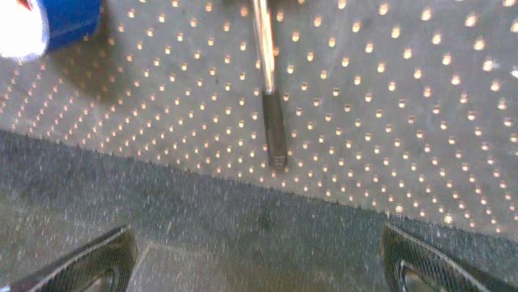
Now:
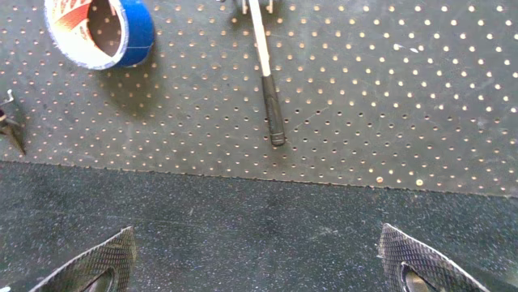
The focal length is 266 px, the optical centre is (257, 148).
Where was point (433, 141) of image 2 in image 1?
[486, 186]
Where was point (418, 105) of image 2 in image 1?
[484, 146]
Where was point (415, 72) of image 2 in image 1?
[502, 106]
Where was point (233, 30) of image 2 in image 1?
[224, 5]
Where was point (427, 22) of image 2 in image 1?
out of view
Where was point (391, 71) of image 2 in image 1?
[463, 99]
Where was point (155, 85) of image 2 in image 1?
[118, 68]
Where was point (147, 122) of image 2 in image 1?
[116, 109]
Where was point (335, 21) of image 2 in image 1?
[396, 12]
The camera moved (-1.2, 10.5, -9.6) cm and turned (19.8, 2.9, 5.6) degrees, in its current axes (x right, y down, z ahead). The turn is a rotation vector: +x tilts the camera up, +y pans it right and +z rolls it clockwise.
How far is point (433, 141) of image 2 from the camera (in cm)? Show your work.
In image 1: (486, 186)
Lens distortion: small
Without the rotation = (486, 186) rotated by (-19.8, -2.9, -5.6) degrees = (492, 260)
Disparity in y = 260 - 141 = 119 px
Pixels from centre = 260 - 148 = 112 px
Depth = (focal length * move down - pixels from centre * move ahead) / disparity = (266 * 10.5 - 112 * (-9.6)) / 119 = (2793 - (-1075.2)) / 119 = 3868.2 / 119 = 32.5 cm
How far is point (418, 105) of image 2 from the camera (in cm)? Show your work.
In image 1: (484, 146)
Lens distortion: small
Without the rotation = (484, 146) rotated by (-19.8, -2.9, -5.6) degrees = (474, 217)
Disparity in y = 217 - 105 = 112 px
Pixels from centre = 217 - 148 = 69 px
Depth = (focal length * move down - pixels from centre * move ahead) / disparity = (266 * 10.5 - 69 * (-9.6)) / 112 = (2793 - (-662.4)) / 112 = 3455.4 / 112 = 30.9 cm
